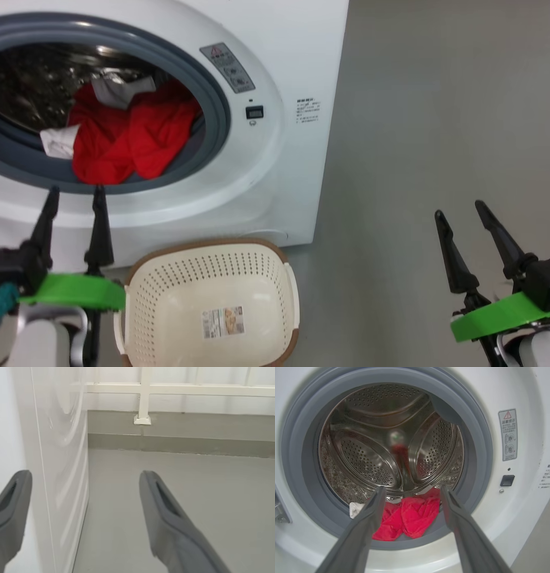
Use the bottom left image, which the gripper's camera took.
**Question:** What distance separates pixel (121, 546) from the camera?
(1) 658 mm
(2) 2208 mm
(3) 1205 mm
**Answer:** 1

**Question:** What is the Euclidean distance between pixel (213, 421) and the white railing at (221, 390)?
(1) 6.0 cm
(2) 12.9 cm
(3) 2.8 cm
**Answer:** 2

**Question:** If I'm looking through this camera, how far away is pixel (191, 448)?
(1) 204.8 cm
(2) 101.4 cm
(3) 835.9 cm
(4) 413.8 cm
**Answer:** 2

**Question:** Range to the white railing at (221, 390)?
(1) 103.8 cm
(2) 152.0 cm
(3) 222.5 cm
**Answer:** 1

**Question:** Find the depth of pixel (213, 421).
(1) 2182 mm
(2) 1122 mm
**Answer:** 2

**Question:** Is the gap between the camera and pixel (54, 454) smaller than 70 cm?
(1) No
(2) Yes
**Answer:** 2

